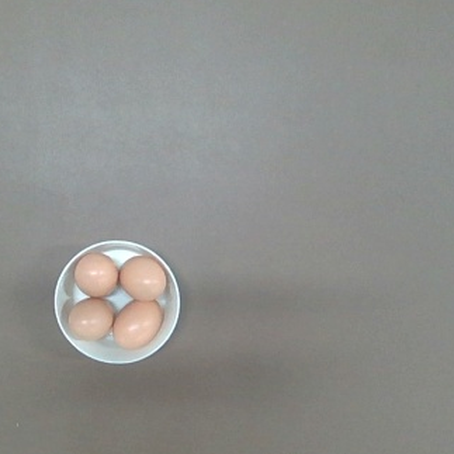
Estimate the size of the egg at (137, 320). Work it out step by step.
True size ≈ 4.4 cm
Opposite edges: (137, 301), (137, 347)
Size in the image = 347 - 301 = 46 px
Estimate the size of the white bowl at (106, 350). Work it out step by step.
True size ≈ 11.9 cm
Opposite edges: (55, 302), (179, 302)
Size in the image = 179 - 55 = 124 px
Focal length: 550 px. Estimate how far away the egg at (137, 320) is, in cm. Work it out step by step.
Distance = focal length · true size / size in the image = 550 · 4.4 / 46 = 52.6 cm
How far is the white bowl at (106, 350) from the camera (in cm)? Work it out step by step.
Distance = focal length · true size / size in the image = 550 · 11.9 / 124 = 52.8 cm
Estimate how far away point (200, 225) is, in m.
0.550
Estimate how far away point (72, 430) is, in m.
0.583
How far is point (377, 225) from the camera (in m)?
0.550
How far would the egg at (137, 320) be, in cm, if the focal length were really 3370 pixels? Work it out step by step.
Distance = focal length · true size / size in the image = 3370 · 4.4 / 46 = 322.3 cm
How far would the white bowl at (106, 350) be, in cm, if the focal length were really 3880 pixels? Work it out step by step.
Distance = focal length · true size / size in the image = 3880 · 11.9 / 124 = 372.4 cm
